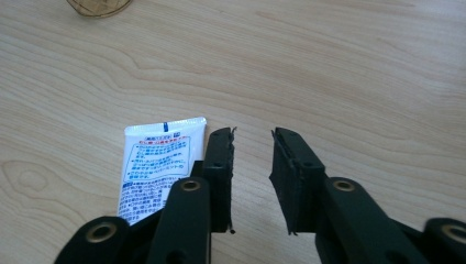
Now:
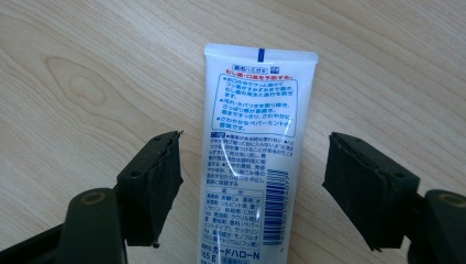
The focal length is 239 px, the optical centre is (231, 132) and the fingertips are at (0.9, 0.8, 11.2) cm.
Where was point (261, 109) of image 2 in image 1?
[163, 161]
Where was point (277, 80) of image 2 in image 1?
[177, 140]
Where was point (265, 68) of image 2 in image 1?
[170, 135]
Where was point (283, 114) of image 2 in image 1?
[177, 160]
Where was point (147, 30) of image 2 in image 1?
[85, 128]
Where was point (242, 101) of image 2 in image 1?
[149, 159]
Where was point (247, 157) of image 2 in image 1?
[148, 195]
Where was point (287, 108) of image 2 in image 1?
[181, 155]
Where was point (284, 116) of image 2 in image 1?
[178, 161]
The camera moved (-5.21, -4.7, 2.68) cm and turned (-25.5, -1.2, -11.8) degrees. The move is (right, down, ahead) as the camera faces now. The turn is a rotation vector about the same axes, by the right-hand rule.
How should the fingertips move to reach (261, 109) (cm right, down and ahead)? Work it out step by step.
In image 1: (163, 161)
Lens distortion: small
Without the rotation = (163, 161) rotated by (25.5, 1.2, 11.8) degrees = (171, 37)
Shift in x = 171 − 261 = -90 px
Pixels from centre = 171 − 231 = -60 px
Depth = (focal length × move right − pixels from centre × move ahead) / shift = (239 × (-5.21) − (-60) × 2.68) / (-90) = (-1245.19 − (-160.8)) / (-90) = -1084.39 / (-90) = 12.0 cm
Right of the camera = (x − centre x) × depth / focal length = (261 − 231) × 12.0 / 239 = 1.5 cm
Down from the camera = (y − centre y) × depth / focal length = (109 − 132) × 12.0 / 239 = -1.2 cm
Offset = (right, down, depth) − fingertips = (1.5, -1.2, 12.0) − (0.9, 0.8, 11.2) = (0.6, -2.0, 0.8) cm
Between the fingers? maybe
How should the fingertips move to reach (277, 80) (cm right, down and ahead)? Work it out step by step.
In image 1: (177, 140)
Lens distortion: small
Without the rotation = (177, 140) rotated by (25.5, 1.2, 11.8) degrees = (188, 16)
Shift in x = 188 − 277 = -89 px
Pixels from centre = 188 − 231 = -43 px
Depth = (focal length × move right − pixels from centre × move ahead) / shift = (239 × (-5.21) − (-43) × 2.68) / (-89) = (-1245.19 − (-115.24)) / (-89) = -1129.95 / (-89) = 12.7 cm
Right of the camera = (x − centre x) × depth / focal length = (277 − 231) × 12.7 / 239 = 2.4 cm
Down from the camera = (y − centre y) × depth / focal length = (80 − 132) × 12.7 / 239 = -2.8 cm
Offset = (right, down, depth) − fingertips = (2.4, -2.8, 12.7) − (0.9, 0.8, 11.2) = (1.5, -3.6, 1.5) cm
Between the fingers? no
